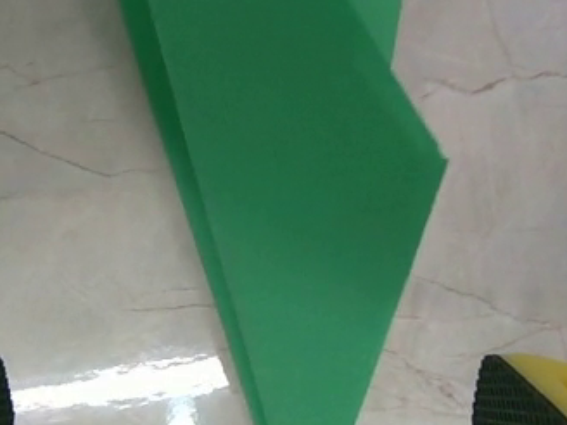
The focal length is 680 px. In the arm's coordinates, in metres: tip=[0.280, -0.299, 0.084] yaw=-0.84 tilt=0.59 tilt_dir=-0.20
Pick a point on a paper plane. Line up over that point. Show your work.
Paper plane: at (280, 151)
Where the gripper would land: (98, 262)
Gap right in the picture ≈ 0.046 m
Gap up in the picture ≈ 0.022 m
Picture right, in the arm's axes = (cos(yaw), sin(yaw)) = (cos(-0.84), sin(-0.84)) = (0.667, -0.745)
Picture up, in the arm's axes = (-sin(yaw), cos(yaw)) = (0.745, 0.667)
Move = gap right × picture right + gap up × picture up = 0.046 × (0.667, -0.745) + 0.022 × (0.745, 0.667) = (0.047, -0.020) m
New position = tip + move = (0.280, -0.299) + (0.047, -0.020) = (0.327, -0.319) m
Length of the move = √(0.047² + (-0.020)²) = 0.051 m
Lined up to begin with (within 0.02 m)? 0.051 ≥ 0.02, so no
